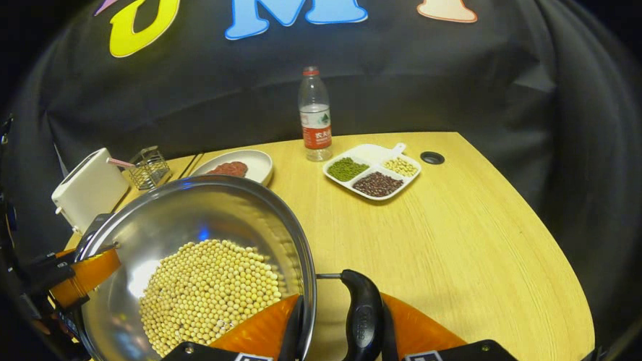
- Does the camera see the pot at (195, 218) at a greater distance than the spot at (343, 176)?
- No.
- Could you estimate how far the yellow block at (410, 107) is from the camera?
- No yellow block in view.
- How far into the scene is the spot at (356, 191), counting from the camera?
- Roughly 14.8 inches.
